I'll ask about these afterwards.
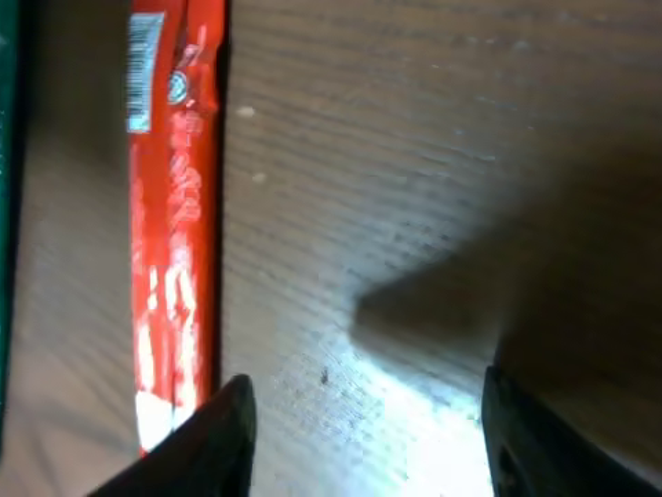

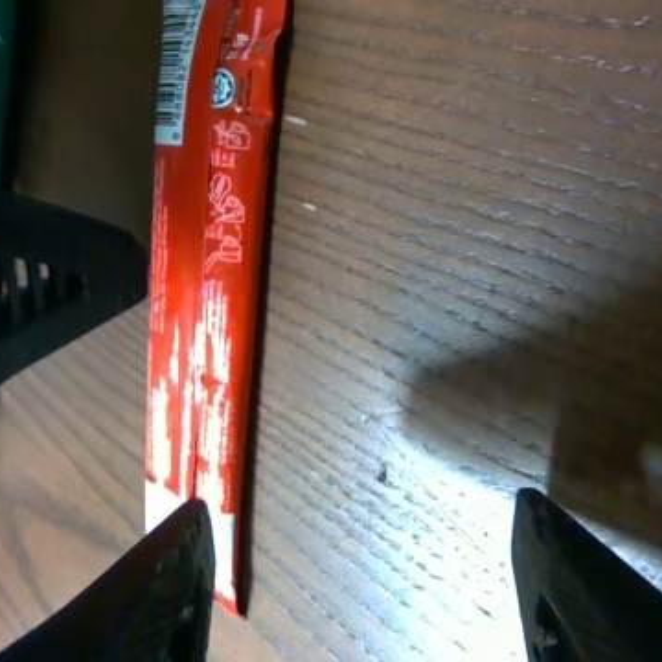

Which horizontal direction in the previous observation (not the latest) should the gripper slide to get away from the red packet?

right

